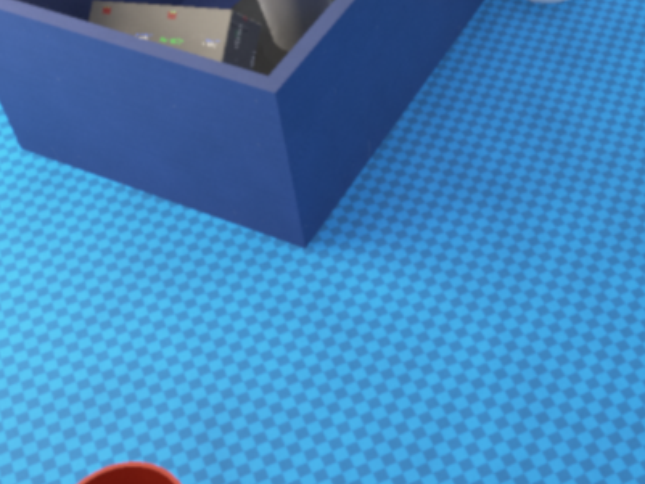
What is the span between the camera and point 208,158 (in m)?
0.865

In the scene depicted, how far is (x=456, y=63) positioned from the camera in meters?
1.024

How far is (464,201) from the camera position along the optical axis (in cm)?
90.3

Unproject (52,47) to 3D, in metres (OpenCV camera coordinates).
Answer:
(-0.210, -0.153, 0.863)

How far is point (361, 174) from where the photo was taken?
93.9cm

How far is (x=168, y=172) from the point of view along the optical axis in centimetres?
91.1

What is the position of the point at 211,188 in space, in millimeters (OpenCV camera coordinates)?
(-91, -44, 895)

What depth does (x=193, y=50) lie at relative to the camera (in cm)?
91.6

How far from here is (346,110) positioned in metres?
0.875

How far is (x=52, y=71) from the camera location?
2.914 feet

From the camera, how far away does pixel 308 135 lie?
0.828 metres
